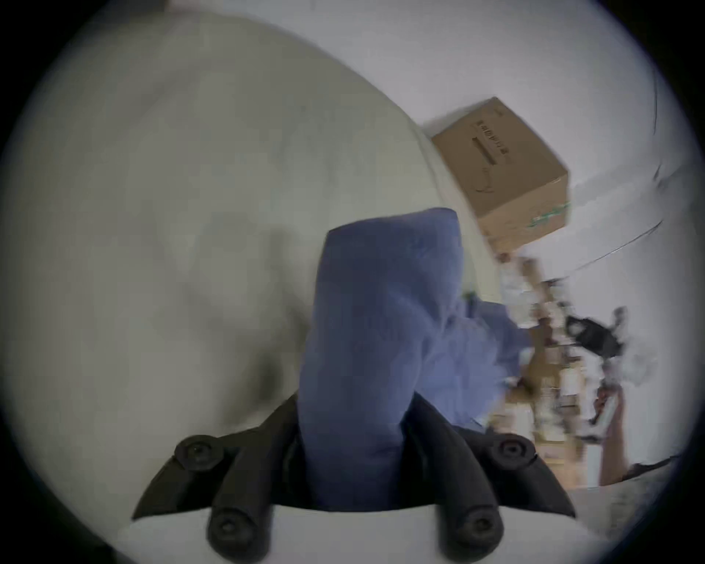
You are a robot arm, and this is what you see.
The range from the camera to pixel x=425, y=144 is 67.8 cm.
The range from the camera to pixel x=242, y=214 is 11.6 cm.
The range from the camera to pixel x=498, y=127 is 64.6 cm.
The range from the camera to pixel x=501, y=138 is 64.2 cm.
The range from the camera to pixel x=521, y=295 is 68.0 cm.
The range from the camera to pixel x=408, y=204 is 28.6 cm.
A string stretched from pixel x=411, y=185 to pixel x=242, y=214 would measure 30.0 cm.
